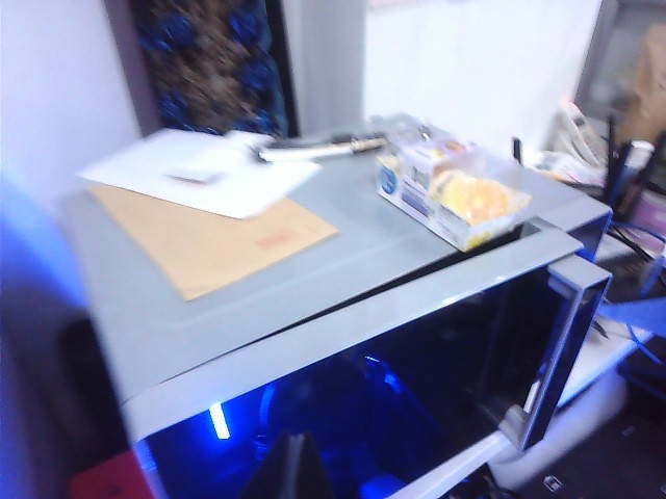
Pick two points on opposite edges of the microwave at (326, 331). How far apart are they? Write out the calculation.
True size: about 37.6 cm
Edges: (105, 361), (602, 295)
Apparent size = sqrt((602 - 105)^2 + (361 - 295)^2) = 501 px
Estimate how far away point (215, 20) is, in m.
0.661
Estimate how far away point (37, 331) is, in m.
0.852
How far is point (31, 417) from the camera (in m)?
0.710
